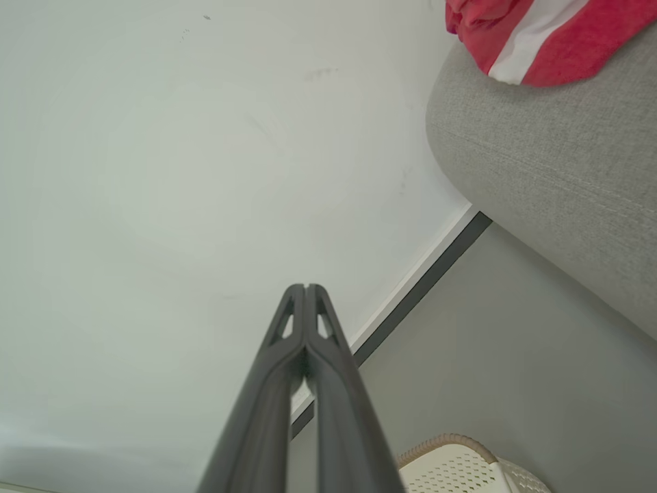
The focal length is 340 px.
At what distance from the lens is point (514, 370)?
1.675 ft

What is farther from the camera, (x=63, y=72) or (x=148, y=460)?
(x=148, y=460)

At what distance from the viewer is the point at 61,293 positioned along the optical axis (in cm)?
58.9

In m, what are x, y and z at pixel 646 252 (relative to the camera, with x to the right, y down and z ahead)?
(0.166, 0.003, 0.175)

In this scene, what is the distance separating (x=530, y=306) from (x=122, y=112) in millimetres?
694

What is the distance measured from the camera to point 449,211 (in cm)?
64.7

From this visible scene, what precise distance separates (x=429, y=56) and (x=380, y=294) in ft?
1.421

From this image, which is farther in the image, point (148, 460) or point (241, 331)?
point (148, 460)

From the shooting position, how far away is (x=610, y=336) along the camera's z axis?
0.430 m

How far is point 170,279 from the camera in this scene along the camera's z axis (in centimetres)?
61.3

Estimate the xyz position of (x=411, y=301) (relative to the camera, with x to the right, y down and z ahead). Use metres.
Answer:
(0.178, 0.120, 0.727)

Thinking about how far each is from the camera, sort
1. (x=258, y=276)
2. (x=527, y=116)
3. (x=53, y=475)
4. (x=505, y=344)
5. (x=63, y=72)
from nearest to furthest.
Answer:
(x=527, y=116) → (x=63, y=72) → (x=505, y=344) → (x=258, y=276) → (x=53, y=475)

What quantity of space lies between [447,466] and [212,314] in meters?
0.492

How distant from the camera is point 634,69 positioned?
0.180m

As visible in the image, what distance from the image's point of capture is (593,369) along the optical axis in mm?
426

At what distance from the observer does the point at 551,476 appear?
0.406m

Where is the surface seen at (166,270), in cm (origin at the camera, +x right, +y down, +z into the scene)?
(-30.4, 4.3, 60.3)

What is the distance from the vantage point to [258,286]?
65.3cm

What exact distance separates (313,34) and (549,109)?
0.363 m

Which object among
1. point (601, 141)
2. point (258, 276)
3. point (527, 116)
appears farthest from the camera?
point (258, 276)

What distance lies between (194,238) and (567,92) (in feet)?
1.783

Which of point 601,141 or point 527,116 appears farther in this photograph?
point 527,116

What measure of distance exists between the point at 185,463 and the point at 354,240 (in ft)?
2.712
